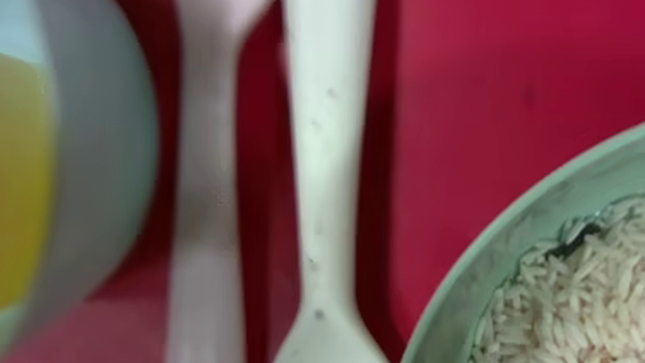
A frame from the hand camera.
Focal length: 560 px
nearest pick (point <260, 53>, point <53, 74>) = Point <53, 74>
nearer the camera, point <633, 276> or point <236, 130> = Point <633, 276>
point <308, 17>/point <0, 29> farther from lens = Point <0, 29>
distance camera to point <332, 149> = 12.3 centimetres
